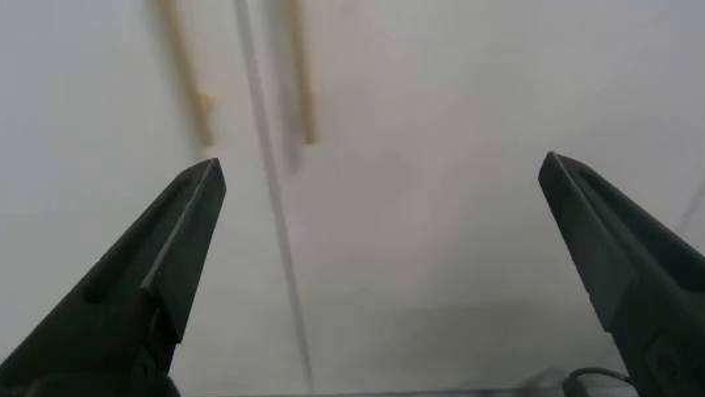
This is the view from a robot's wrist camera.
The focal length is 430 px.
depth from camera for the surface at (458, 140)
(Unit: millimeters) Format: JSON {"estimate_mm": 339}
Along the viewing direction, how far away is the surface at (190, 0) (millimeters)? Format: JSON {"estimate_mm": 263}
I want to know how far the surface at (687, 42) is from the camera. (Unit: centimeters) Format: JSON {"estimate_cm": 29.3}
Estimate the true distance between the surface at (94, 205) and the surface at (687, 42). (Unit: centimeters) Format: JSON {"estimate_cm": 48.2}
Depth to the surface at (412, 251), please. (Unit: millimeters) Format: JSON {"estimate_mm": 425}
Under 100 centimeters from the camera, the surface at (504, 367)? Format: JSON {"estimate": true}
